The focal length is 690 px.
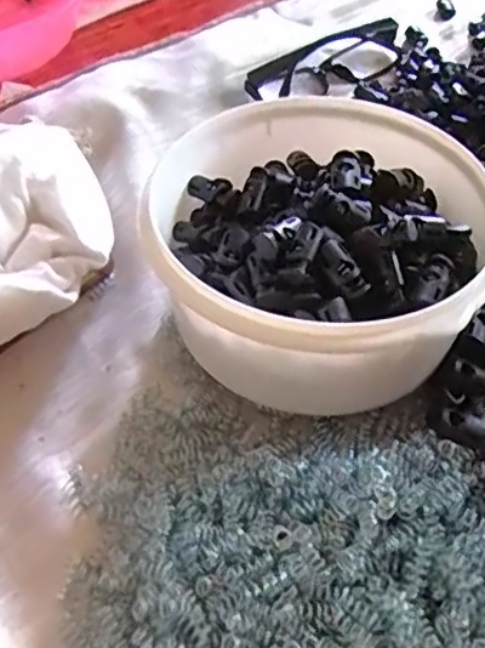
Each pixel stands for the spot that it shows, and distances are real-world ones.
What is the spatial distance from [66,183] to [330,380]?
16.9cm

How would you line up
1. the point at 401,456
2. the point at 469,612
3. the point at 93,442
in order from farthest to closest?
the point at 93,442 → the point at 401,456 → the point at 469,612

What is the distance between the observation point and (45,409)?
1.102ft

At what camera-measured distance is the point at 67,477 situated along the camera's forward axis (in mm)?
314

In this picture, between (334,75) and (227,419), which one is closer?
(227,419)

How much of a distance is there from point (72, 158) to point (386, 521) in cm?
24.8

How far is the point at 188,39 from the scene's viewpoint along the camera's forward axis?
19.46 inches

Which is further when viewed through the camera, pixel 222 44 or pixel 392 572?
pixel 222 44

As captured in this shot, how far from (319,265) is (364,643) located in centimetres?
14.1

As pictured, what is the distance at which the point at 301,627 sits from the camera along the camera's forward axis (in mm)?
262

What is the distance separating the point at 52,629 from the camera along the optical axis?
0.927 ft

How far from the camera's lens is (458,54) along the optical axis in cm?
50.1

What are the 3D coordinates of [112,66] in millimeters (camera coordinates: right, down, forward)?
(-91, -180, 473)

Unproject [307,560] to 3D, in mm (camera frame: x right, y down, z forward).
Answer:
(25, 88, 270)

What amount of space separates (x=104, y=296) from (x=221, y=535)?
0.146m

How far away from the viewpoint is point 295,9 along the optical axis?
53.7cm

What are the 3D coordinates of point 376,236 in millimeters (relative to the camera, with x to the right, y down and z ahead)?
(58, -38, 293)

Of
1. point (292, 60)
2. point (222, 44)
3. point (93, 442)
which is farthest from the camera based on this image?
point (222, 44)

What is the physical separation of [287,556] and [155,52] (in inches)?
14.23

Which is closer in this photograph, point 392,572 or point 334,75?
point 392,572

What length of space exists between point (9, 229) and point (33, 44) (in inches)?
7.25

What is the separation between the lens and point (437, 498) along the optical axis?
275 millimetres

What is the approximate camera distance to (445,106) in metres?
0.407
